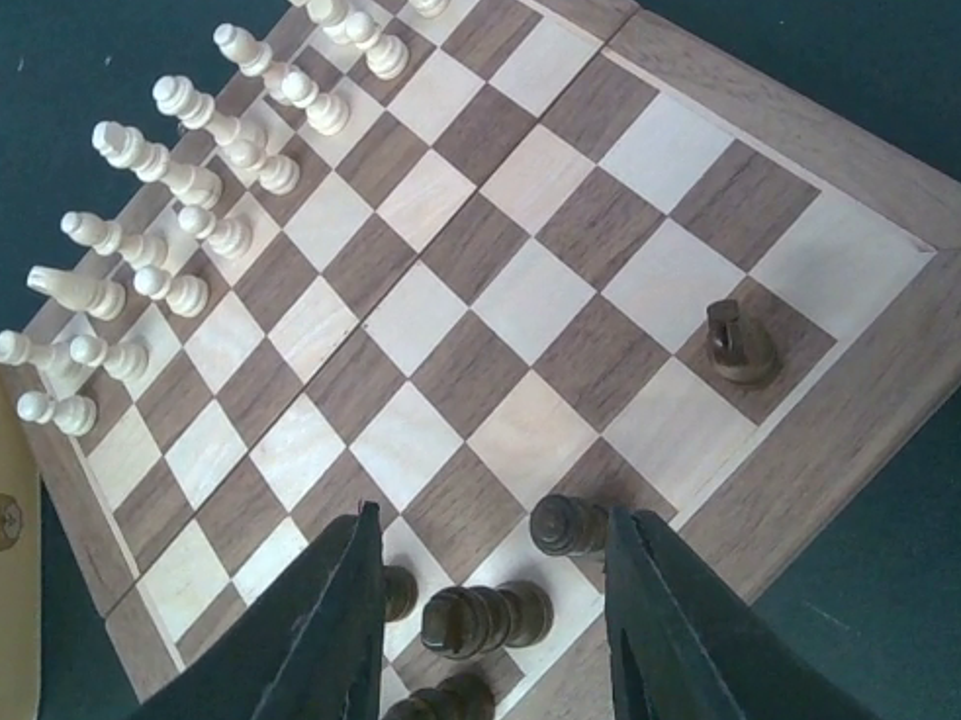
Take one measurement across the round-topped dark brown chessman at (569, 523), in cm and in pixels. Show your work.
True size ≈ 1.2 cm
Edge pixels: (569, 497), (569, 554)
Apparent size = 554 − 497 = 57 px
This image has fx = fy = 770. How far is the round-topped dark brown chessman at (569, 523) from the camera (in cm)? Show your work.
Depth = focal length × true size ÷ apparent size = 770 × 1.2 ÷ 57 = 16.2 cm
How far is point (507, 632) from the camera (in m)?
0.19
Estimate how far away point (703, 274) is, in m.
0.22
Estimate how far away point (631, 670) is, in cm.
8.2
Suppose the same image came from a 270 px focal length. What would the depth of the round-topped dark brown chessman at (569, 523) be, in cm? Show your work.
Depth = focal length × true size ÷ apparent size = 270 × 1.2 ÷ 57 = 5.7 cm
